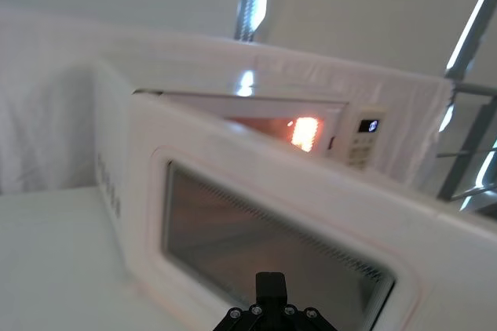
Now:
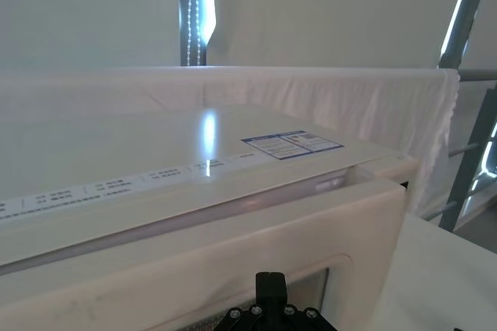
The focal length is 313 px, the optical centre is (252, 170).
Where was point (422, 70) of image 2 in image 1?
[420, 75]
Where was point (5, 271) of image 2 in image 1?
[208, 95]
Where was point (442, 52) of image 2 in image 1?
[448, 67]
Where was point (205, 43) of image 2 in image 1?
[253, 29]
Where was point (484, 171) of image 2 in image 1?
[475, 182]
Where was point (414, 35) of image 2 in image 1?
[423, 48]
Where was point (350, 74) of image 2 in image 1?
[360, 67]
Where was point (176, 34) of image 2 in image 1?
[232, 19]
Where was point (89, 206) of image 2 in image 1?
[224, 88]
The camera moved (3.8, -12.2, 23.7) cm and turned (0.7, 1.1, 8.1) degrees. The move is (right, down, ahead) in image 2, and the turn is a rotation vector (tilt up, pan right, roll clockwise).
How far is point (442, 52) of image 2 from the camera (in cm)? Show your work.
In image 1: (448, 67)
Lens distortion: small
Corrected for the turn = (448, 67) rotated by (-0.7, -1.1, -8.1) degrees = (423, 47)
Shift in x = 423 - 442 = -19 px
Pixels from centre = 423 - 252 = 171 px
Depth = (focal length * move right - pixels from centre * move ahead) / shift = (313 * 3.8 - 171 * 23.7) / (-19) = (1189.4 - 4052.7) / (-19) = -2863.3 / (-19) = 150.7 cm
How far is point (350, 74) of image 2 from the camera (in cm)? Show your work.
In image 1: (360, 67)
Lens distortion: small
Corrected for the turn = (360, 67) rotated by (-0.7, -1.1, -8.1) degrees = (338, 58)
Shift in y = 58 - 74 = -16 px
Pixels from centre = 58 - 170 = -112 px
Depth = (focal length * move down - pixels from centre * move ahead) / shift = (313 * (-12.2) - (-112) * 23.7) / (-16) = (-3818.6 - (-2654.4)) / (-16) = -1164.2 / (-16) = 72.8 cm
